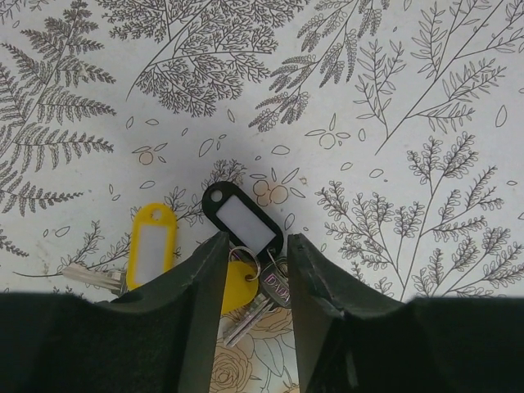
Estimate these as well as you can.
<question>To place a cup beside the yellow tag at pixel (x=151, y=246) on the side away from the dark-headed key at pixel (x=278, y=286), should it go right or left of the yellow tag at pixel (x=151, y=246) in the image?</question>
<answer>Left.</answer>
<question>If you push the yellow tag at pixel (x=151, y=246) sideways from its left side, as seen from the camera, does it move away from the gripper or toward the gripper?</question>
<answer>Toward the gripper.</answer>
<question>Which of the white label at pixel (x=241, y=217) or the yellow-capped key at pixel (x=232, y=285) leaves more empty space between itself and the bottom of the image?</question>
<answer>The white label.</answer>
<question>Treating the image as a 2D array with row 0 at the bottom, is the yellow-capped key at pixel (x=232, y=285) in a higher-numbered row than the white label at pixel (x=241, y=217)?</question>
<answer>No.</answer>
